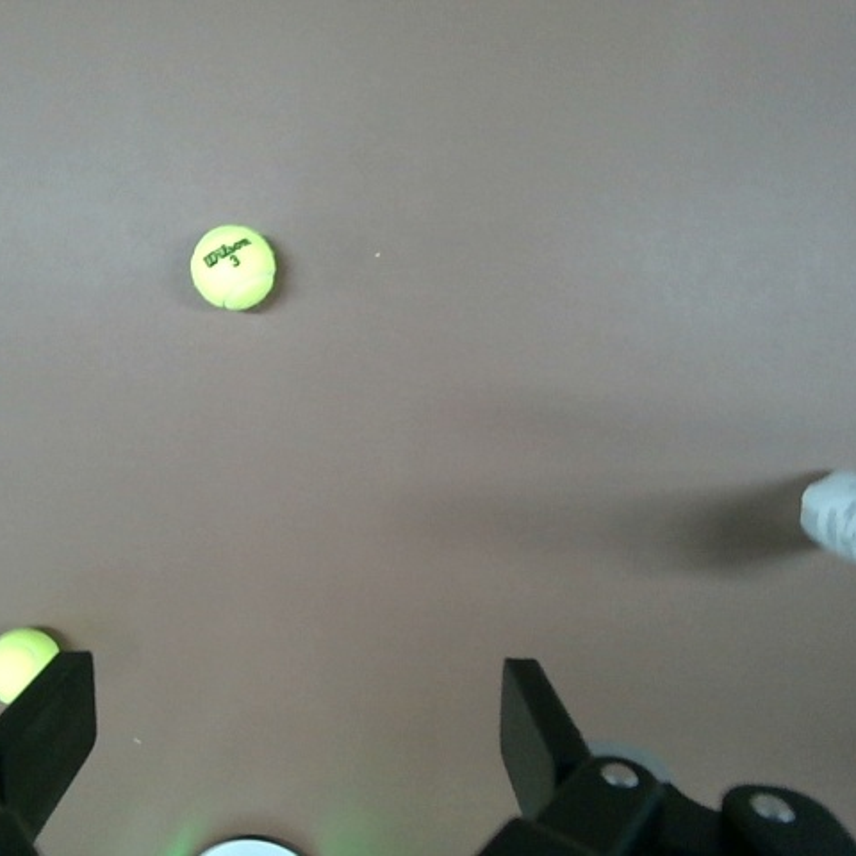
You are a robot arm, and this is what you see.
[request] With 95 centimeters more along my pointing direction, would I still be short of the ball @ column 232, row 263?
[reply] no
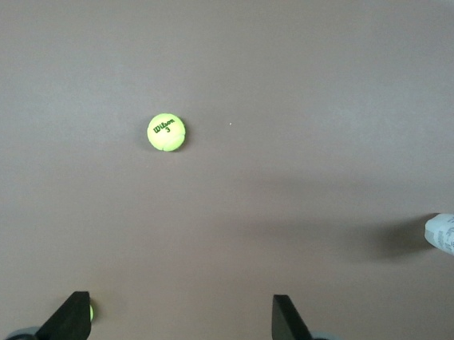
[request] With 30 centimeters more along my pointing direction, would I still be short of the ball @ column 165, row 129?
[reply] yes
